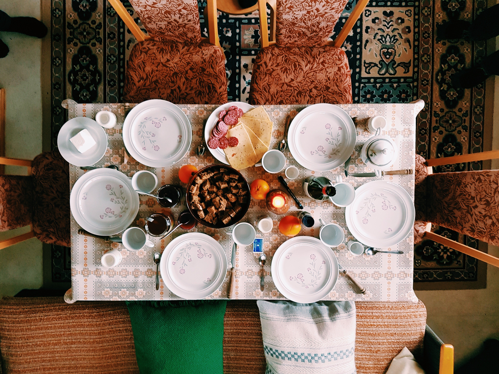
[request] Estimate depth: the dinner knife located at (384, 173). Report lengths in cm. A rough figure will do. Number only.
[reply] 123
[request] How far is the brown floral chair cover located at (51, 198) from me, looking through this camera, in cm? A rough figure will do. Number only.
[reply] 144
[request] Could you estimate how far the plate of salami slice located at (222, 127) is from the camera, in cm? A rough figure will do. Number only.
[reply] 118
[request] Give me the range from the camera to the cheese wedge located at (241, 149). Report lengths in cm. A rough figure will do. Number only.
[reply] 120
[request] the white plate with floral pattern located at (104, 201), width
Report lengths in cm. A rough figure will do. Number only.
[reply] 26
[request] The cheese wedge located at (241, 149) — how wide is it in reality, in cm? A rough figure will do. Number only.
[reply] 11
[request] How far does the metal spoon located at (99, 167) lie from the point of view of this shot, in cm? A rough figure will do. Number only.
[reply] 123
